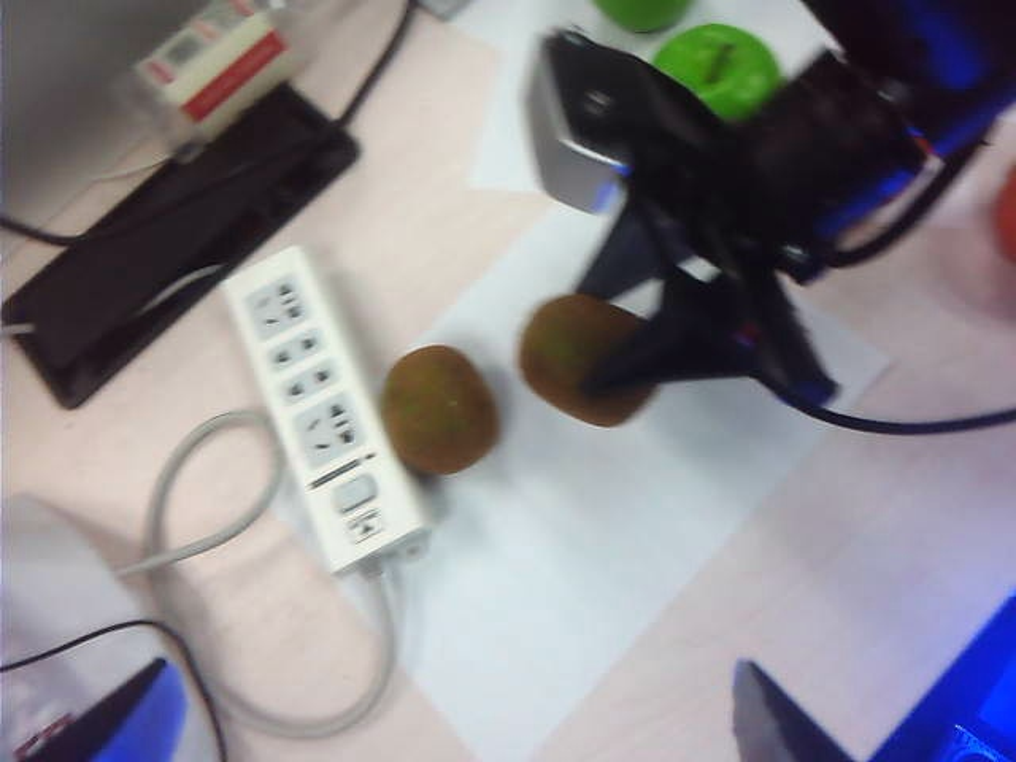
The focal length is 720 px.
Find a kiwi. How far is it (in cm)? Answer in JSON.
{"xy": [438, 411], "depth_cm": 37.0}
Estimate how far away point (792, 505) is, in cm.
37.3
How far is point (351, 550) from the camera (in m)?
0.371
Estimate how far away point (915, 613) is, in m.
0.347
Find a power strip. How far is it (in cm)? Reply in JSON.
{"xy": [365, 507], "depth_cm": 37.8}
